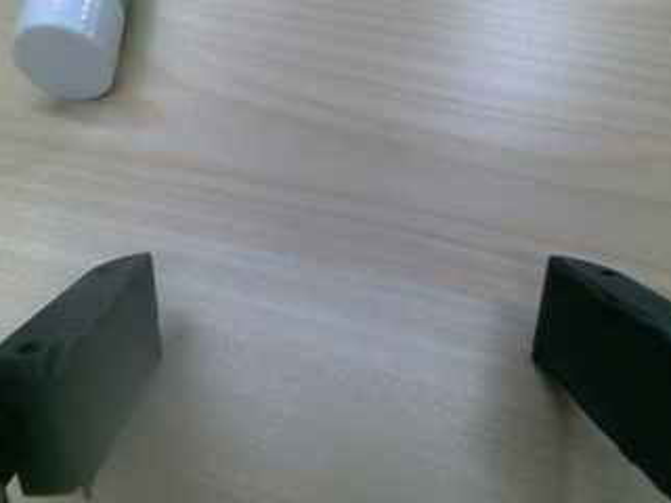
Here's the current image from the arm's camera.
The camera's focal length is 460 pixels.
the glue stick at [68, 49] distance from lens:
0.12 metres
the spot at [154, 120] camera range:
0.14 metres
the spot at [237, 307] depth from viewpoint:
0.11 metres
